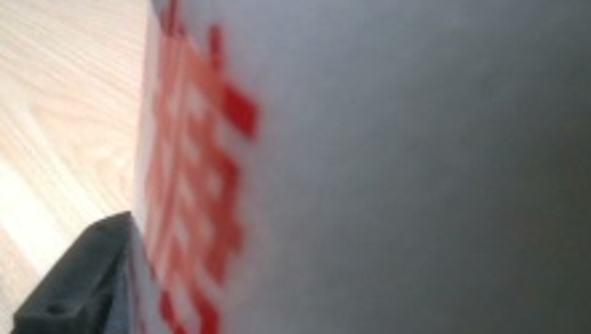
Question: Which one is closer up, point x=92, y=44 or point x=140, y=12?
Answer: point x=92, y=44

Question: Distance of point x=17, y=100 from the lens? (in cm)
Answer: 32.9

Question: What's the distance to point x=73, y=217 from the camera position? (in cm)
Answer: 23.2

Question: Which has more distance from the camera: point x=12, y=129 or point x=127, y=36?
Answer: point x=127, y=36

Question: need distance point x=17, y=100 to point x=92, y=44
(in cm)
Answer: 10.4

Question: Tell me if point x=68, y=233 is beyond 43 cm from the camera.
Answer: No

